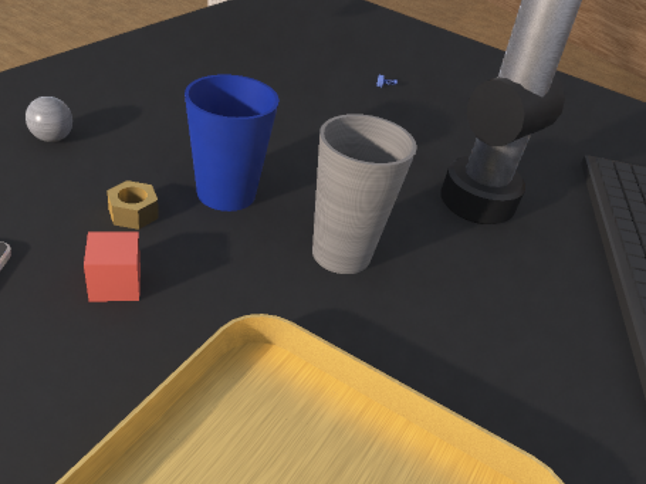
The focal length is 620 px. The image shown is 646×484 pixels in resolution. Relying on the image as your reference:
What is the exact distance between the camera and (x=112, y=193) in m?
0.518

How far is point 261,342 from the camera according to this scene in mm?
439

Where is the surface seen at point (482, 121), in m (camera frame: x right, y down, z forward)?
(0.137, -0.104, 0.555)

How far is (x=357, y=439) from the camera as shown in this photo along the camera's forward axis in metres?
0.390

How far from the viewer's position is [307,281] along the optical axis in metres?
0.501

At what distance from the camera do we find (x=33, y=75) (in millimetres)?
696

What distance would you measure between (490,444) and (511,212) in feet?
0.910

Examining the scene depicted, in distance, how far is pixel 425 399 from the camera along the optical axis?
0.390 meters

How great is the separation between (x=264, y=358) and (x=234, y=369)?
24 mm

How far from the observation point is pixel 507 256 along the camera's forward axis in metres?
0.569

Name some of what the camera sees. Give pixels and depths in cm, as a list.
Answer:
- nut (135, 212): 50.7 cm
- cup (229, 139): 50.1 cm
- block (112, 266): 43.0 cm

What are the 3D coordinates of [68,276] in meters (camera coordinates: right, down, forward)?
(-0.196, 0.026, 0.464)

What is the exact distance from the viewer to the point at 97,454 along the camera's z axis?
32.8cm

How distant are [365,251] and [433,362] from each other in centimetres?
10.5
